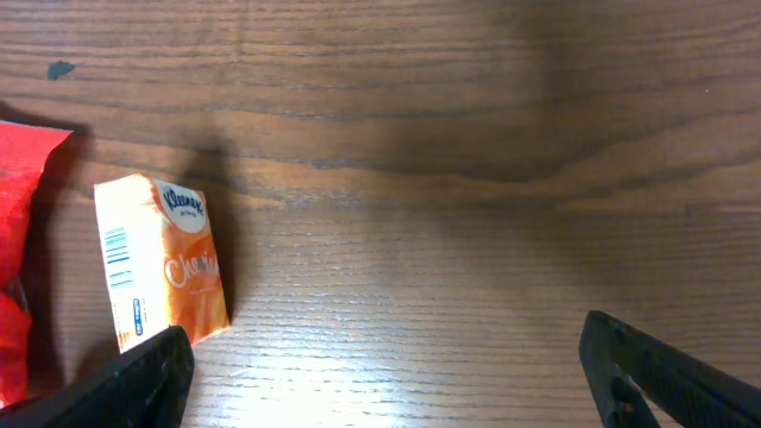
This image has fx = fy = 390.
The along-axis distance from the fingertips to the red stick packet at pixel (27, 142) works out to 11.8 cm.
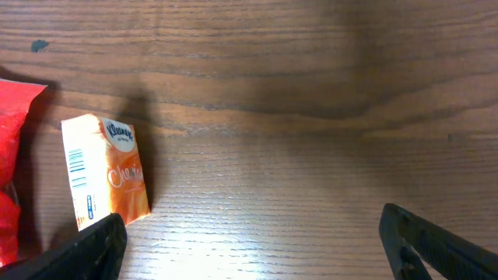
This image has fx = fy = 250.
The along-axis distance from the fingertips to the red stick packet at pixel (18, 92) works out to 11.8 cm.
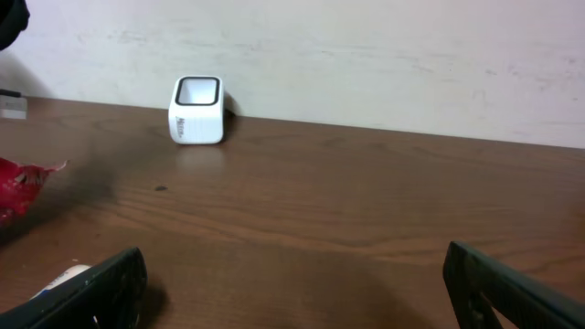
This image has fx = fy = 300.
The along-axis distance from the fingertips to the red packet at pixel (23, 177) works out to 18.7 cm.
